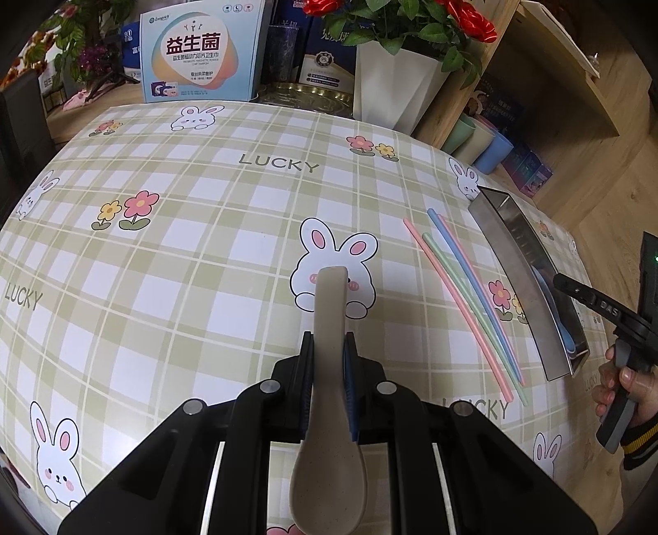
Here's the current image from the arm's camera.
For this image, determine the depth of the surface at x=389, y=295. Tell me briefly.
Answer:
Measured from the camera, the surface at x=389, y=295 is 21.3cm away.
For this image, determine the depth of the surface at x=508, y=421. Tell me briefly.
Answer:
Measured from the camera, the surface at x=508, y=421 is 17.1cm away.
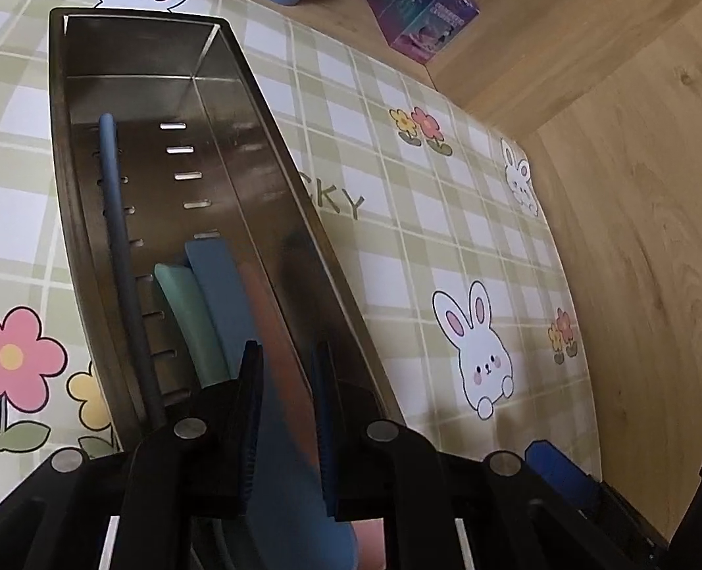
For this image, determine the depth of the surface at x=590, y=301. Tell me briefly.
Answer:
Measured from the camera, the surface at x=590, y=301 is 42.3cm away.
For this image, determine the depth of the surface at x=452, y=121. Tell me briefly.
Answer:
Measured from the camera, the surface at x=452, y=121 is 39.9cm away.
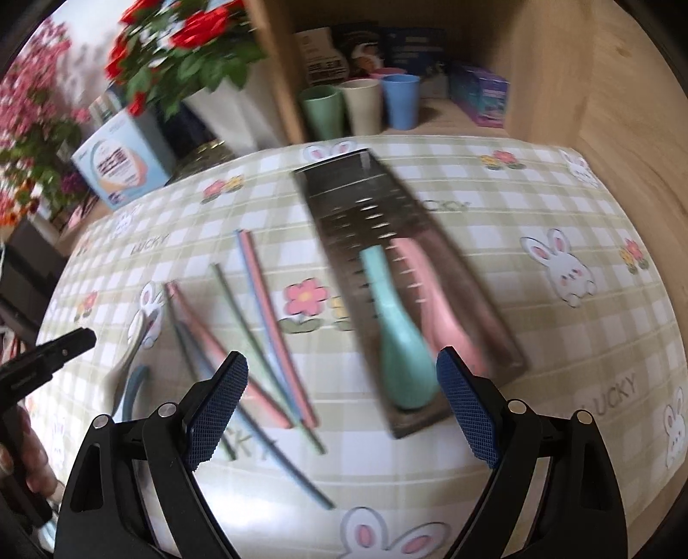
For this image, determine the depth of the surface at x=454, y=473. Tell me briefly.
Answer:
Measured from the camera, the surface at x=454, y=473 is 13.8cm away.
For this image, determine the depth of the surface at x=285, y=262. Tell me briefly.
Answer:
Measured from the camera, the surface at x=285, y=262 is 26.7cm away.
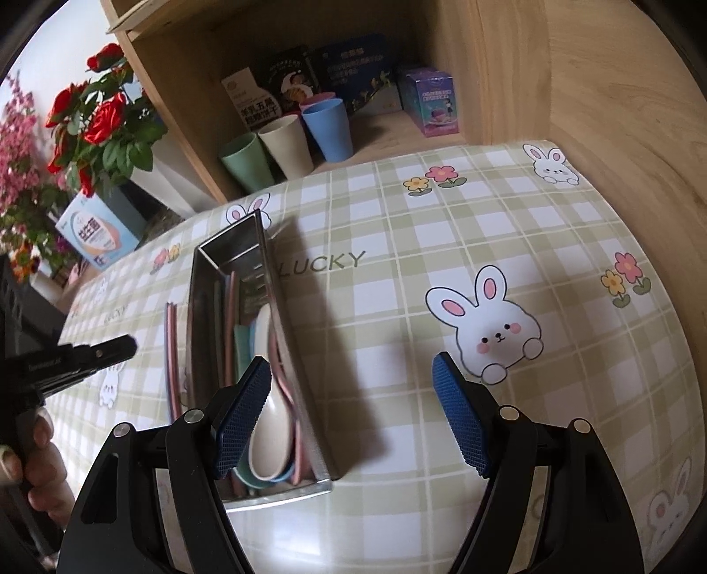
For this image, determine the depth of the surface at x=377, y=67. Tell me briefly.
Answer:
Measured from the camera, the surface at x=377, y=67 is 44.0cm away.
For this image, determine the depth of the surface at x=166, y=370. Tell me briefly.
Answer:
Measured from the camera, the surface at x=166, y=370 is 24.8cm away.
